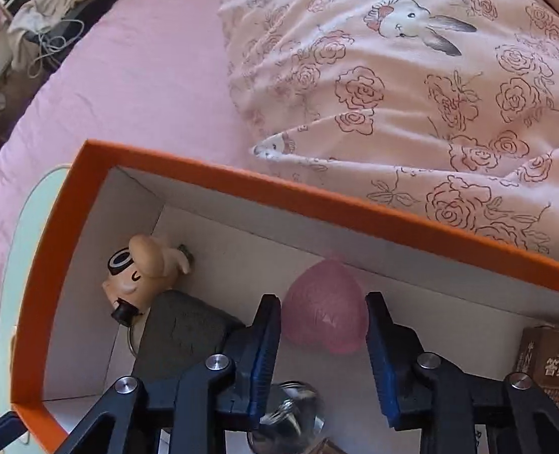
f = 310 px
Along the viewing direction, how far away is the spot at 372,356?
approx. 0.092m

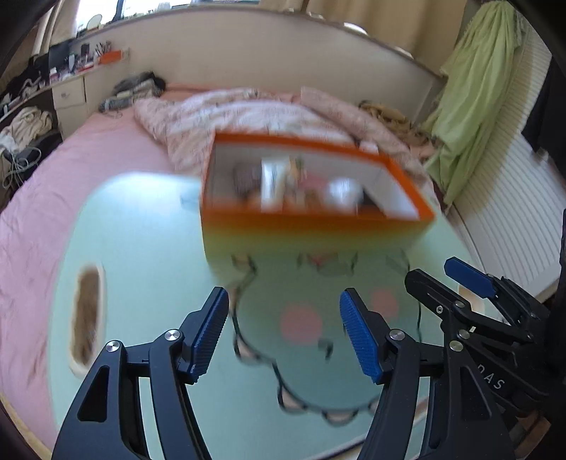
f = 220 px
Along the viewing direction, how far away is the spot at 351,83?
approx. 0.950m

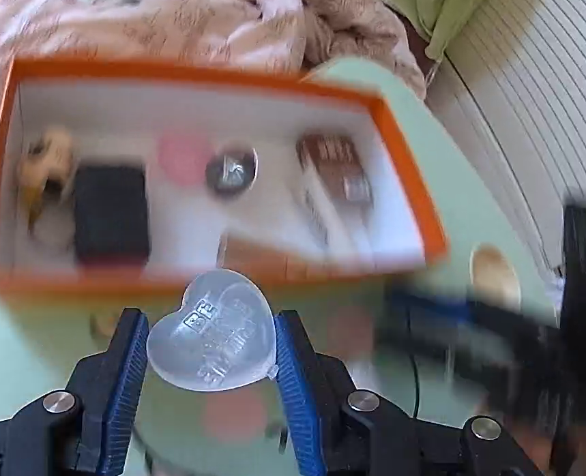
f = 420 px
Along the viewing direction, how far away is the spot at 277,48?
approx. 0.373m

